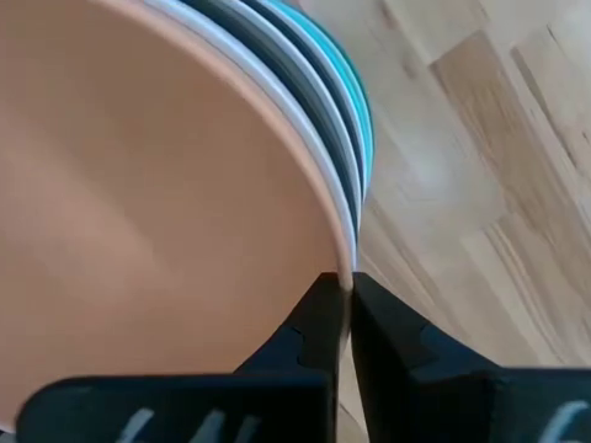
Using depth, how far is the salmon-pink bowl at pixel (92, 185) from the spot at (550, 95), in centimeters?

Around 26.8 cm

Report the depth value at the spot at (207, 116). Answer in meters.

Around 0.109 m

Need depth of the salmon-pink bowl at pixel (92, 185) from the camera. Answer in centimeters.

Around 13.7 cm

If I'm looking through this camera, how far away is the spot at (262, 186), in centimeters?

Around 11.4 cm

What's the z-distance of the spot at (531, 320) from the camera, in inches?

Around 12.3 in

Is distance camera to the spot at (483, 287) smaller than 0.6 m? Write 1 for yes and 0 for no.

1

